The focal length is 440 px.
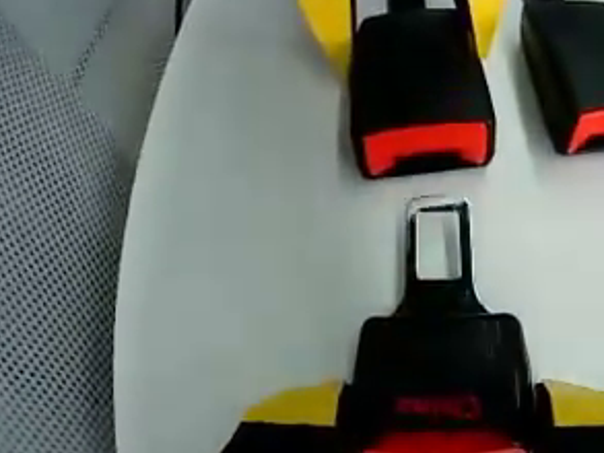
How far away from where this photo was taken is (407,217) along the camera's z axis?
15.2 centimetres

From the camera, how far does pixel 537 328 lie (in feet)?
0.403

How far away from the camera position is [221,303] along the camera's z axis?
6.29 inches

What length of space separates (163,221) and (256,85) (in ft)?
0.253

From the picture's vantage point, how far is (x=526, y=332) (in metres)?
0.123

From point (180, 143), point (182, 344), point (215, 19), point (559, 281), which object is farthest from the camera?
point (215, 19)

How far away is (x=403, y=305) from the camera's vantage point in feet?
0.444

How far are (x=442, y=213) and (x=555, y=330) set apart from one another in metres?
0.057

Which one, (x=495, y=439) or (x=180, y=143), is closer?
(x=495, y=439)

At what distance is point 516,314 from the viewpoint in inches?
5.00

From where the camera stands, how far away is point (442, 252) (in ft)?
0.466

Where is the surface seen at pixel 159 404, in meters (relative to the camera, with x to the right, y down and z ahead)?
(-0.057, 0.065, 0.150)

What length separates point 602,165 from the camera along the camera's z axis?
13.7 cm

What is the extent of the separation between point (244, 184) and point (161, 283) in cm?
5.3

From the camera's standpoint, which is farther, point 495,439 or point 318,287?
point 318,287

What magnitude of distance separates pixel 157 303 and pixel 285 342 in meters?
0.057

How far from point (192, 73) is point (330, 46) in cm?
9.2

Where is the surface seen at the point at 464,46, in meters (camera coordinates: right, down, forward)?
(0.059, -0.069, 0.148)

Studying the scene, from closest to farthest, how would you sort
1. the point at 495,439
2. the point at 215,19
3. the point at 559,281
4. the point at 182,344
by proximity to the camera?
the point at 495,439, the point at 559,281, the point at 182,344, the point at 215,19

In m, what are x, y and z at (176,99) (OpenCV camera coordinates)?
(-0.069, -0.063, 0.217)

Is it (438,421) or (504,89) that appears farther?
(504,89)

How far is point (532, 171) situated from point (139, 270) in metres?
0.163

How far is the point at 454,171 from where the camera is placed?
155mm
